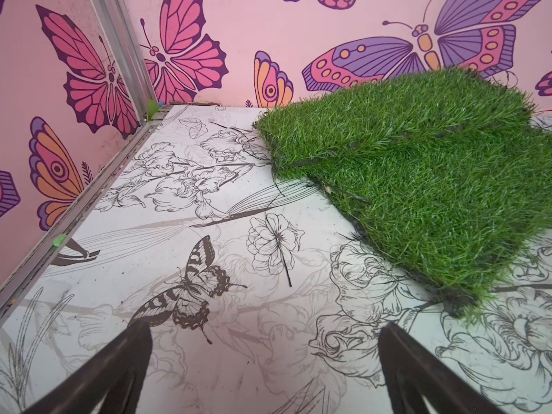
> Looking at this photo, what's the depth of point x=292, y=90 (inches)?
16.4
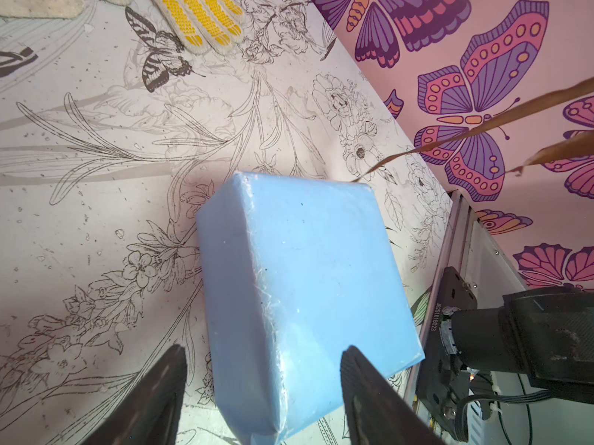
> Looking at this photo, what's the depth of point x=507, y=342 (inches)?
11.2
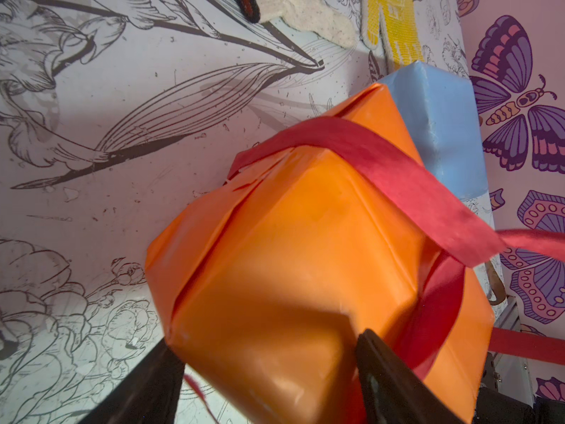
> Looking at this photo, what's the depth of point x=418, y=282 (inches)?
4.8
